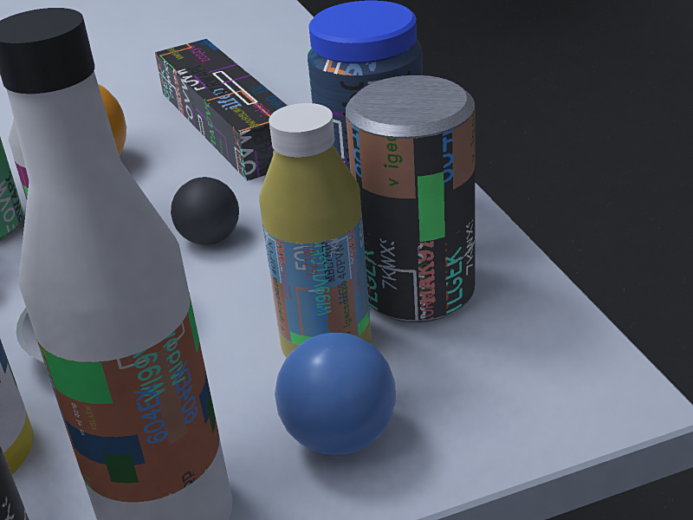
Prompt: Estimate the distance that separates the can located at x=415, y=194 and the bottle located at x=313, y=230. In cm, please. Just the number.
Response: 5.9

Prompt: Determine whether the bottle located at x=313, y=230 is positioned at a distance of less than 37 cm from the camera.
Response: No.

Prompt: How much distance separates the camera from the point at x=333, y=161? In cm, please. Just the number.
Response: 46.1

Prompt: In this photo, does the can located at x=415, y=194 lie less than 20 cm from the point the shot was taken from?
Response: No.

Prompt: Hey, which is nearer the camera, the ball located at x=335, y=393 or the point at x=667, y=302?
Response: ball located at x=335, y=393

